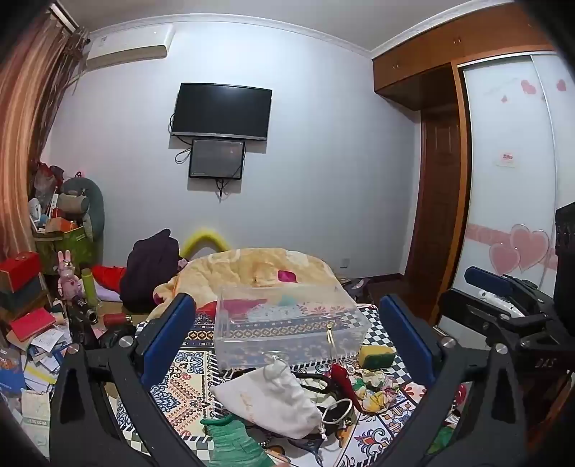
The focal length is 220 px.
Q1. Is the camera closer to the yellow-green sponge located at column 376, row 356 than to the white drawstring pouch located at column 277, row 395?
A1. nope

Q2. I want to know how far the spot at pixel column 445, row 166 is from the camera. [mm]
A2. Maybe 1782 mm.

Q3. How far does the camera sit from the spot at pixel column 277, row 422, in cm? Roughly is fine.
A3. Around 17 cm.

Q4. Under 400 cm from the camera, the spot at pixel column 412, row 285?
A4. yep

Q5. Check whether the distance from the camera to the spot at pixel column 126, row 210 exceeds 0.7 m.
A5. yep

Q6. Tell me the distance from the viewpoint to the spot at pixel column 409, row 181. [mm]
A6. I'd say 2210 mm.

